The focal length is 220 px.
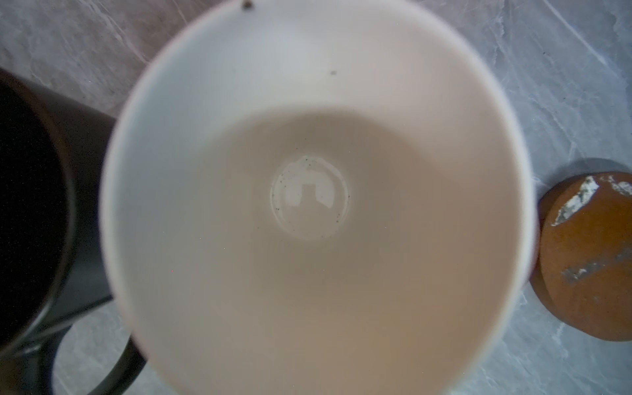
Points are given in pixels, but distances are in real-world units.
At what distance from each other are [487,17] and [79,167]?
10.19 inches

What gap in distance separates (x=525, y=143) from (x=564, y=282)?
3.71 inches

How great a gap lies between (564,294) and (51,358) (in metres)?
0.276

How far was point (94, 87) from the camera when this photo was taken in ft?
0.531

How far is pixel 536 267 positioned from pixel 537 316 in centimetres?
3.7

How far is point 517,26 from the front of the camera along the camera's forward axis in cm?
17.1

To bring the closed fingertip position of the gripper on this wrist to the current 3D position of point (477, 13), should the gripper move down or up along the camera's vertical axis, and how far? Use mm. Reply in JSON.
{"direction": "up", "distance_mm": 180}

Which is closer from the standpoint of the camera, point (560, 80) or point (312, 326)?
point (312, 326)

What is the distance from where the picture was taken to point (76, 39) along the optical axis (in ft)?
0.534

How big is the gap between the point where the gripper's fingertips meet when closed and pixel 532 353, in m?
0.187

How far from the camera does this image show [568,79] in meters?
0.170

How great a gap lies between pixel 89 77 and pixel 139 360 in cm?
18.2

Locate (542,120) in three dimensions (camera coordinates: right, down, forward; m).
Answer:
(0.178, -0.052, 0.168)

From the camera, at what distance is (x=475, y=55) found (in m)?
0.169

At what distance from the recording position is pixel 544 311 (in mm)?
163

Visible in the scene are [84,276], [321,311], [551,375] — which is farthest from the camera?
[551,375]

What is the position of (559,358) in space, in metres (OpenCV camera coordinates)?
(0.184, 0.113, 0.162)

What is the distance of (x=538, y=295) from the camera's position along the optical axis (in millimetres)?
162

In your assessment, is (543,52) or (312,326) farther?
(543,52)

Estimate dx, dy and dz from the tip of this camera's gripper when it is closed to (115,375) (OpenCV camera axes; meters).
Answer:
(-0.093, 0.032, 0.014)

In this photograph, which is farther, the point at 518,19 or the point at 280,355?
the point at 518,19

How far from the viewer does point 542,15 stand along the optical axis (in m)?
0.172

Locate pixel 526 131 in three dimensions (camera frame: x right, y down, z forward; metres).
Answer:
(0.165, -0.044, 0.167)

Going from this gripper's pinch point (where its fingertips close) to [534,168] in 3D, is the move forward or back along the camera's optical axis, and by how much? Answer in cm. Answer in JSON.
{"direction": "forward", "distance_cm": 7.2}

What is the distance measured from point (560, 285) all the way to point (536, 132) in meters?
0.103

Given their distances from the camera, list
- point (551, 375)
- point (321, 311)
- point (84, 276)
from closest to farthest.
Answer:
1. point (84, 276)
2. point (321, 311)
3. point (551, 375)

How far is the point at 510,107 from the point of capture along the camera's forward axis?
0.168 metres
